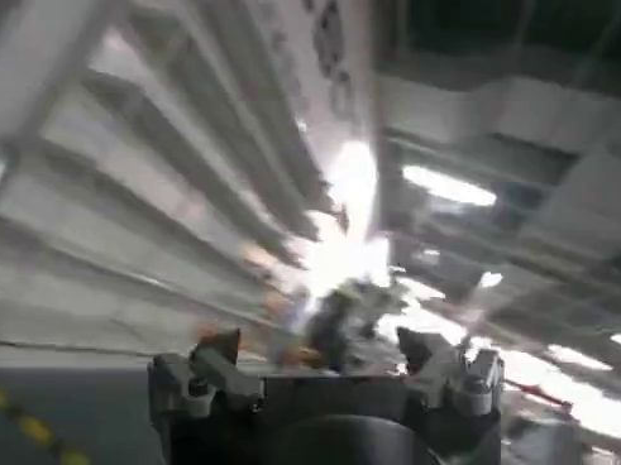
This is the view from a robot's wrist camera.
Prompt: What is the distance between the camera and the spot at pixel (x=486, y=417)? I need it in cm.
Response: The spot at pixel (x=486, y=417) sits about 13.7 centimetres away.

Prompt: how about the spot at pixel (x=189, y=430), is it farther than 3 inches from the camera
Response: yes

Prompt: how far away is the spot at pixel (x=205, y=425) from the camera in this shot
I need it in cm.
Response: Around 12.4 centimetres.

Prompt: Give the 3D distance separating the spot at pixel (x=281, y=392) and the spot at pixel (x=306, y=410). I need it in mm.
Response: About 12 millimetres, straight-line.

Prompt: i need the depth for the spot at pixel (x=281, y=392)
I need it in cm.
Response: Approximately 14.2 centimetres.

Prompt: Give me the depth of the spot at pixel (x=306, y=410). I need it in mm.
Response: 135 millimetres, roughly.

